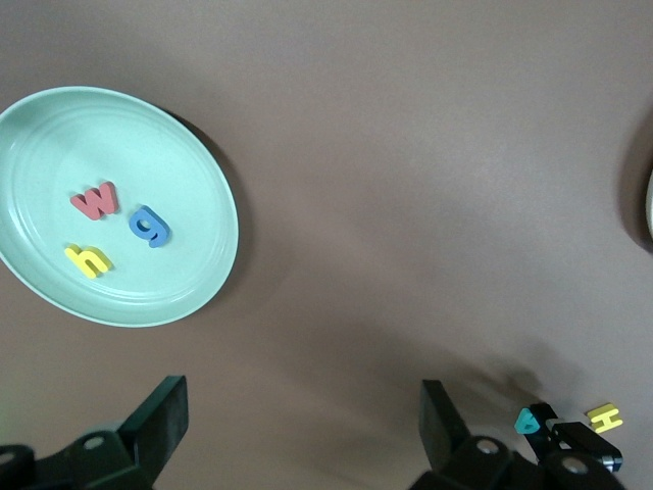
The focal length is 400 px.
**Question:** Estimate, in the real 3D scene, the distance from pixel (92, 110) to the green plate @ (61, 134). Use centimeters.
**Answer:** 3.3

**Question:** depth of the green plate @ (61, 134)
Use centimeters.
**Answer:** 29.8

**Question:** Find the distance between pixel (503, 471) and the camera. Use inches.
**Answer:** 3.8

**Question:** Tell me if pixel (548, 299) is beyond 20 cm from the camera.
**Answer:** yes

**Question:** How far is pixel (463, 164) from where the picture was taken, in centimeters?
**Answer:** 32.8

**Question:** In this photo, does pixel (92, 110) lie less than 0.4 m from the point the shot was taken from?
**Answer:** yes

